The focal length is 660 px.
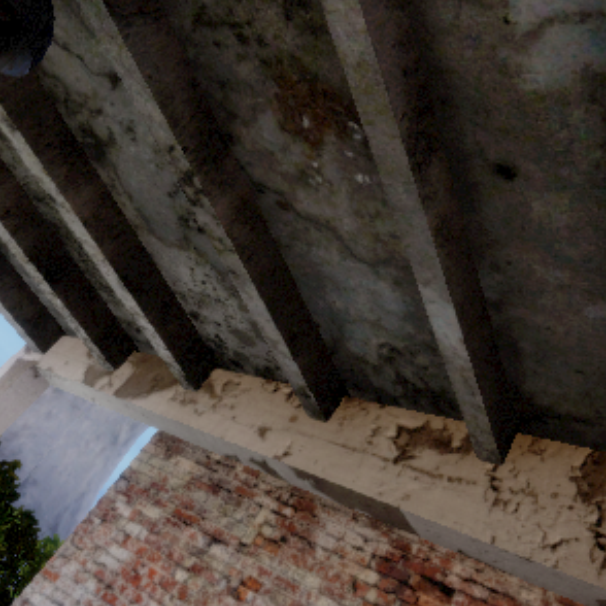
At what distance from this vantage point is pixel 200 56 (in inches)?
127

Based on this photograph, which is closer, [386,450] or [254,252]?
[254,252]

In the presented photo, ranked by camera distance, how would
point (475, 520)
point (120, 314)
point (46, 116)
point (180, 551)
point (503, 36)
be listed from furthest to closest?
point (120, 314), point (180, 551), point (46, 116), point (475, 520), point (503, 36)

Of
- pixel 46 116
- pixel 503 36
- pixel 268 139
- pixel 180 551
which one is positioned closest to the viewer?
pixel 503 36

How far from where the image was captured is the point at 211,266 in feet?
15.1

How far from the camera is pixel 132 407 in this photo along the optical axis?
5738 mm

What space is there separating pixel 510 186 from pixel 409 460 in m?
2.09

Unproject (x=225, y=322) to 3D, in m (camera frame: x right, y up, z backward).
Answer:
(-0.56, -0.12, -5.05)

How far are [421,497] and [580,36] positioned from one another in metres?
2.82

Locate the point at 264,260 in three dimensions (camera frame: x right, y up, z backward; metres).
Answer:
(-0.22, 0.27, -3.97)

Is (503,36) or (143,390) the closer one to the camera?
(503,36)

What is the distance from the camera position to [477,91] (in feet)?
8.48

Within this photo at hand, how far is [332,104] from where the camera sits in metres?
3.02

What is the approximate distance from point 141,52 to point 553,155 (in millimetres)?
1946

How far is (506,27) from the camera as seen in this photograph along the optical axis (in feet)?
7.63

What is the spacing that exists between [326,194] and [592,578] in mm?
2371

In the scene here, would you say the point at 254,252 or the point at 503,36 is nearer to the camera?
the point at 503,36

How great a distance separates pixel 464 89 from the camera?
2606 millimetres

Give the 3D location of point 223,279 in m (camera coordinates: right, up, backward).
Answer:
(-0.53, 0.18, -4.62)

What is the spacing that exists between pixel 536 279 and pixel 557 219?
41 centimetres

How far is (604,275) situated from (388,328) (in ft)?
4.77

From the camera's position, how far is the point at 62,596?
5.52 m

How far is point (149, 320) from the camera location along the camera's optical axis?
5.00 metres
